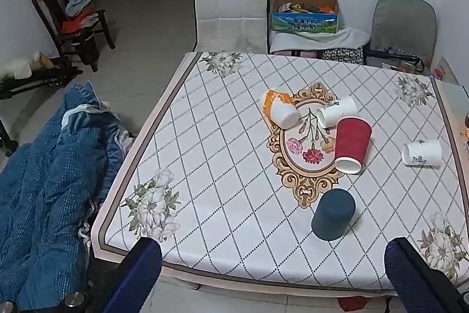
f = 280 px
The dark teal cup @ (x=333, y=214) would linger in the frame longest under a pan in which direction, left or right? Right.
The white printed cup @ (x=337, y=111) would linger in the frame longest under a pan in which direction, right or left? Right.
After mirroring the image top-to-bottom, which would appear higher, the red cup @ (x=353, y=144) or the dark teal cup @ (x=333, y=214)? The dark teal cup.
